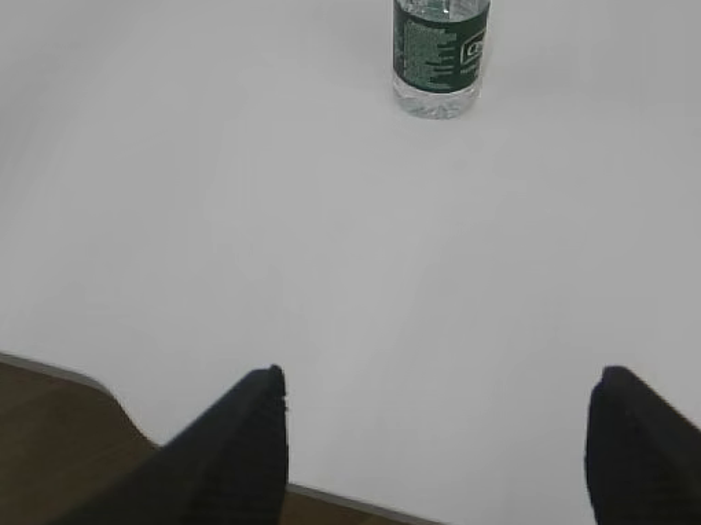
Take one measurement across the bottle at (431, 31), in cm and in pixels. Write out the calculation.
Real size: about 5.9 cm
Edges: (394, 31), (487, 32)
Size in pixels = sqrt((487 - 394)^2 + (32 - 31)^2) = 93 px
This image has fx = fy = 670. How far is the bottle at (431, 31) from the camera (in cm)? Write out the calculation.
Distance from the camera = focal length * real size / size in pixels = 670 * 5.9 / 93 = 42.5 cm
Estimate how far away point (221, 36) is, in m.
0.501
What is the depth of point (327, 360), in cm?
36.0
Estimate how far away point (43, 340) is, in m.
0.356
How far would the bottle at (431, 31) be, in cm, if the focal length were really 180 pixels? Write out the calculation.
Distance from the camera = focal length * real size / size in pixels = 180 * 5.9 / 93 = 11.4 cm
